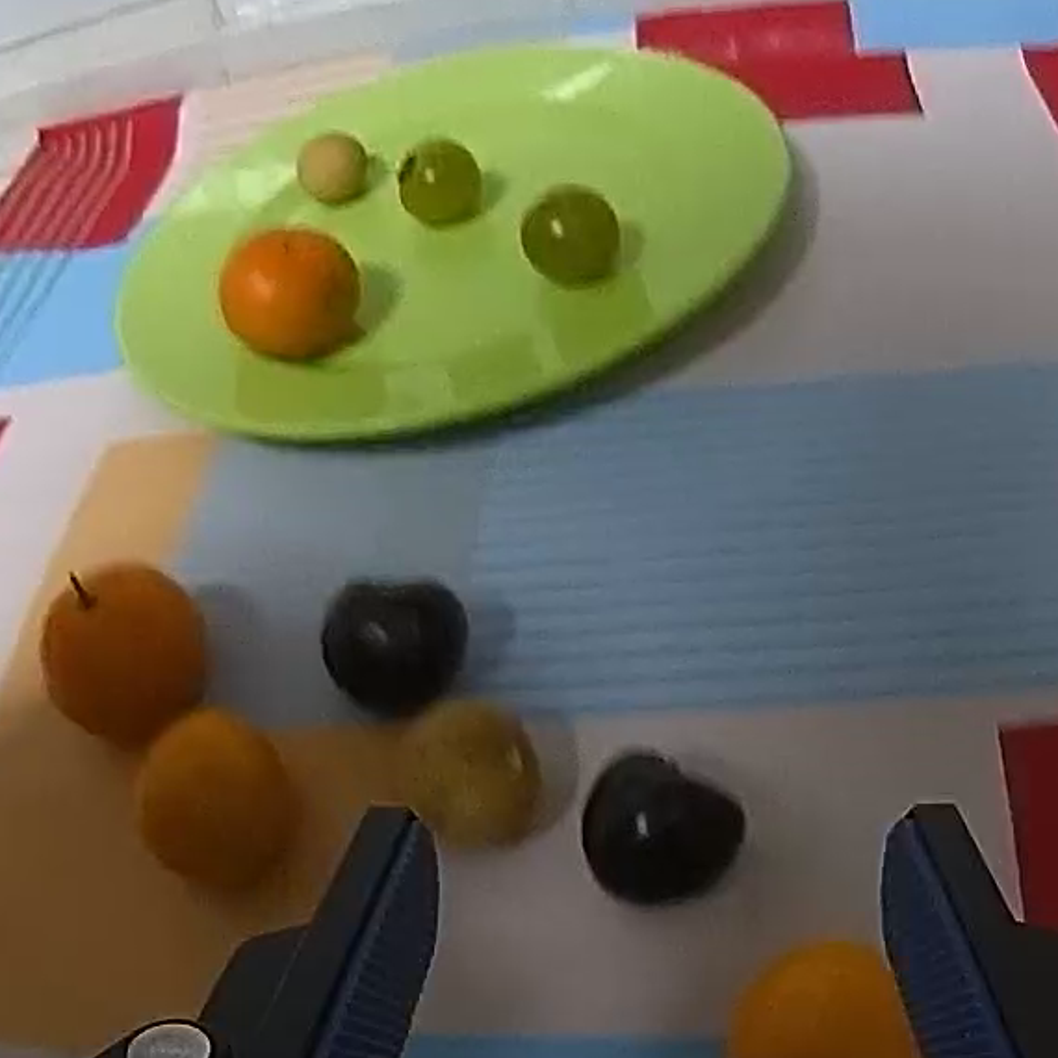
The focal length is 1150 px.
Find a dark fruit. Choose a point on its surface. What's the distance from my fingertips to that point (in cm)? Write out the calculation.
Where the fingertips would meet: at (668, 841), depth: about 12.9 cm
Dark fruit: at (388, 635), depth: about 22.3 cm
Forward = object depth - fingertip depth = 22.3 - 12.9 = 9.4 cm
Right of the fingertips: about -5.5 cm
Down from the fingertips: about -1.5 cm
Distance = sqrt(forward^2 + right^2 + down^2) = sqrt(9.4^2 + (-5.5)^2 + (-1.5)^2) = 11.0 cm
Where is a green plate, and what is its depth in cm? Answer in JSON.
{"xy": [472, 333], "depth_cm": 31.9}
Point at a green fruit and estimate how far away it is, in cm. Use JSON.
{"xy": [574, 232], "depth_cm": 31.3}
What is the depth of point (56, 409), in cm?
33.5
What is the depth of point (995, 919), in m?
0.093
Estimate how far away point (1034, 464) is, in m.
0.262
